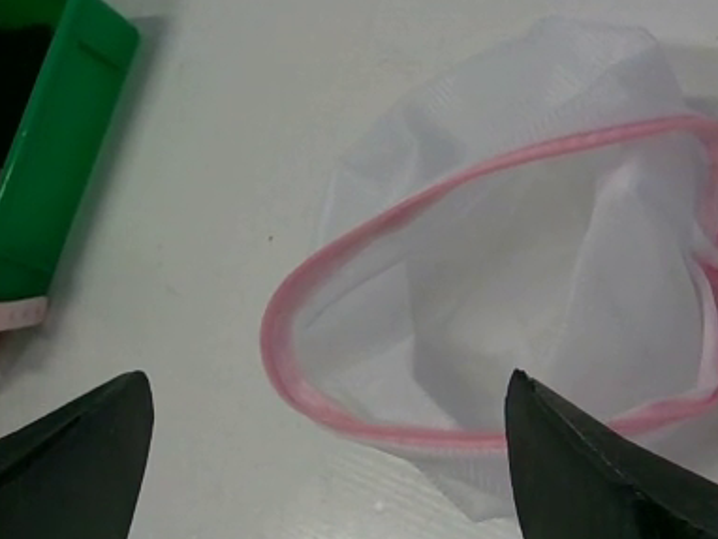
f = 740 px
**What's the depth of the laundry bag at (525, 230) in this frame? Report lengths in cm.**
32.2

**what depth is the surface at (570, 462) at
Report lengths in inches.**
4.0

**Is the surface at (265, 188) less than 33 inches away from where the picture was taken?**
yep

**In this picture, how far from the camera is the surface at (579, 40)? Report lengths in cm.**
28.1

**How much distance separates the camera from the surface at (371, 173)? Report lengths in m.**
0.333

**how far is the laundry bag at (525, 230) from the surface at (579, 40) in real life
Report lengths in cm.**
8.1

